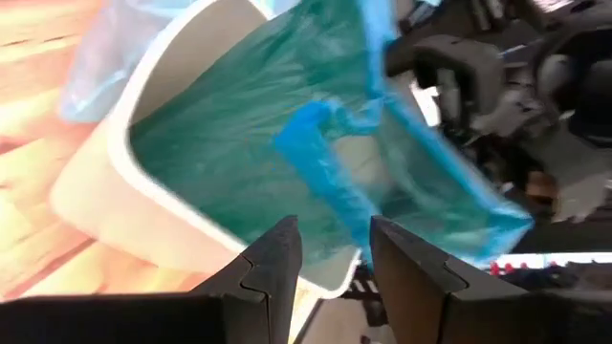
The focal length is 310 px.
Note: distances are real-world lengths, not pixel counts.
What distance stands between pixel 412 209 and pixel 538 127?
0.113m

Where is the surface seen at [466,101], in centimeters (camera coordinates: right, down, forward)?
(10.8, -5.0, 21.1)

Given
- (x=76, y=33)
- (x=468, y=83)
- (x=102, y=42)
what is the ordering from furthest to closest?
(x=76, y=33), (x=102, y=42), (x=468, y=83)

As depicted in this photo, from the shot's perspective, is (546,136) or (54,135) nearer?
(546,136)

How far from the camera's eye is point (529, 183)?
22.9 cm

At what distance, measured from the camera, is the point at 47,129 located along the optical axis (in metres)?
0.356

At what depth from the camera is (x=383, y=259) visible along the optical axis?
8.8 centimetres

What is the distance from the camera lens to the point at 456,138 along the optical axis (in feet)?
0.756

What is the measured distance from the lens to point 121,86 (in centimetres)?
33.7

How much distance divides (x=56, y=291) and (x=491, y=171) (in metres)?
0.451

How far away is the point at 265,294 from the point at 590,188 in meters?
0.246

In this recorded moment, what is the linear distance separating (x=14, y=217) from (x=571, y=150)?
0.512 metres

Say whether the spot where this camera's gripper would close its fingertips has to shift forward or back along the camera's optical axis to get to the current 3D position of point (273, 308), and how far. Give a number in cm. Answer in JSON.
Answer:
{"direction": "back", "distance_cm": 4.6}

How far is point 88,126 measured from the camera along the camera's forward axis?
38.8 centimetres

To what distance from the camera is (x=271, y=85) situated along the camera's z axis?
0.215 metres

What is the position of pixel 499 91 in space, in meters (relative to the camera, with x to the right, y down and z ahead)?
(0.125, -0.055, 0.201)

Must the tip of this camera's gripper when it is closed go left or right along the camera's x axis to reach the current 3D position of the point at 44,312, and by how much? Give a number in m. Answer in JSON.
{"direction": "left", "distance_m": 0.039}

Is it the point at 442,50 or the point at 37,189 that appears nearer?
the point at 442,50

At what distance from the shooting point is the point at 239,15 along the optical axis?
23.7 cm

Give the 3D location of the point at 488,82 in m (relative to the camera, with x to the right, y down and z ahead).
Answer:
(0.114, -0.059, 0.194)

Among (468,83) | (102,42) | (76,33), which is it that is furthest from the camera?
(76,33)

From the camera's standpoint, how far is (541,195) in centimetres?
22.1

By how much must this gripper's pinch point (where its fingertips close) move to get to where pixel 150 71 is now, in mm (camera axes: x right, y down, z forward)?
(-98, -77, 62)

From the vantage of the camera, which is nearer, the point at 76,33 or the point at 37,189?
the point at 37,189

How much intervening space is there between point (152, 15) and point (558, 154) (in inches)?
15.38

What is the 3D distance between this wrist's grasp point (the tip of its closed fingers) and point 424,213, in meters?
0.137

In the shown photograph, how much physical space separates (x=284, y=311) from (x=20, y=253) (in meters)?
0.388
